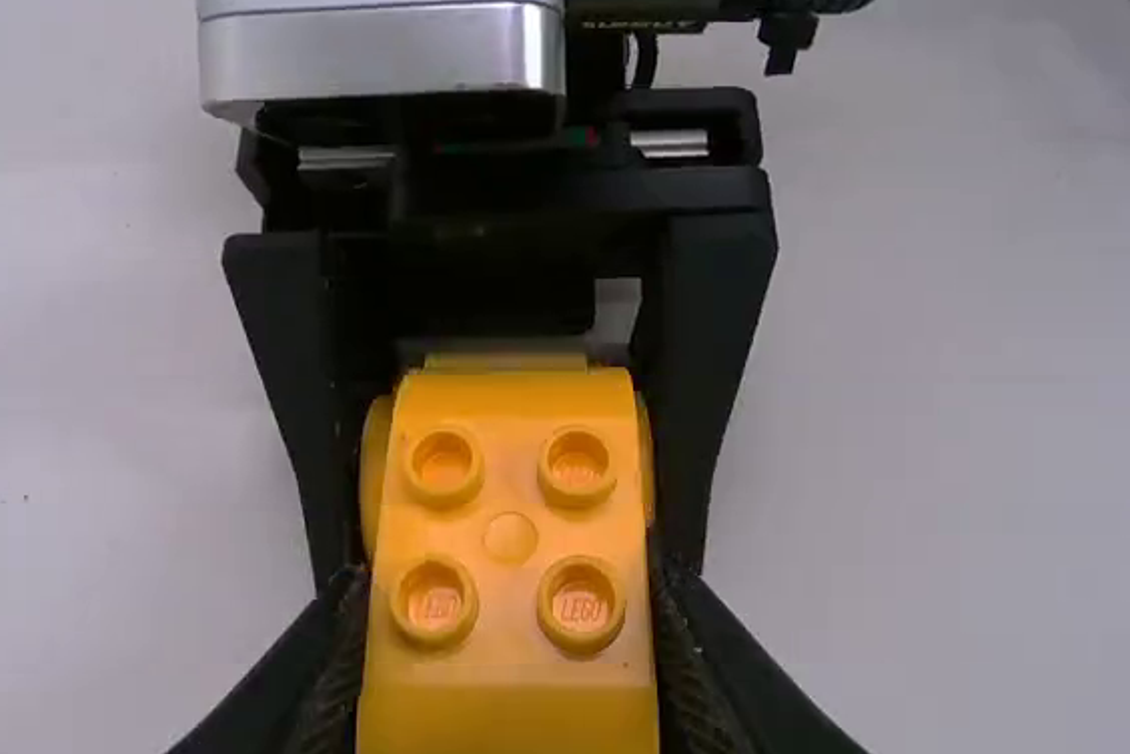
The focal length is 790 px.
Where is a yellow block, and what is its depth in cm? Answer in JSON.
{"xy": [509, 670], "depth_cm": 8.3}
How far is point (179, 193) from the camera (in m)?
0.249
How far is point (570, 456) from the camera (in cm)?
9.8
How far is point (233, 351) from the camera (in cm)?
20.7
